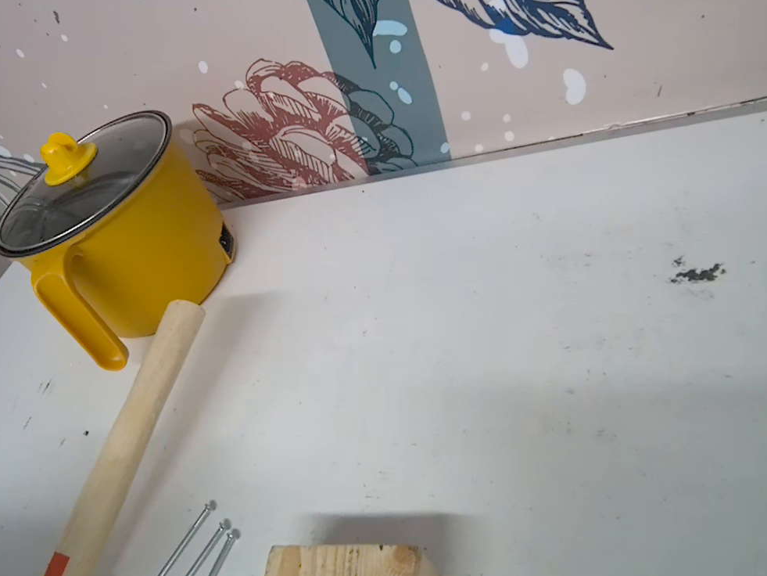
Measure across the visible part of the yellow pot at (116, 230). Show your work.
Actual size ≈ 15.5 cm
Opposite edges: (37, 295), (190, 164)
Size in pixels = √((190 − 37)² + (295 − 164)²) = 201 px
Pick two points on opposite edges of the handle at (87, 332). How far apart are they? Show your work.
Actual size ≈ 9.0 cm
Opposite edges: (49, 267), (110, 370)
Size in pixels = √((110 − 49)² + (370 − 267)²) = 120 px
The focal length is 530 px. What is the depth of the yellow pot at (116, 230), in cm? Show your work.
Distance = focal length × actual size / size in pixels = 530 × 15.5 / 201 = 40.9 cm
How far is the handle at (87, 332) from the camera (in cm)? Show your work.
Distance = focal length × actual size / size in pixels = 530 × 9.0 / 120 = 39.8 cm
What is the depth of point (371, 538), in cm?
29.6
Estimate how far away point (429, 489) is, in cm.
30.0
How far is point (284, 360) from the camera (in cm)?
40.6
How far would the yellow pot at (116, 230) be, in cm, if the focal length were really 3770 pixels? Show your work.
Distance = focal length × actual size / size in pixels = 3770 × 15.5 / 201 = 290.7 cm
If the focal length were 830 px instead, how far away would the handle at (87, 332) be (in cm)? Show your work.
Distance = focal length × actual size / size in pixels = 830 × 9.0 / 120 = 62.2 cm
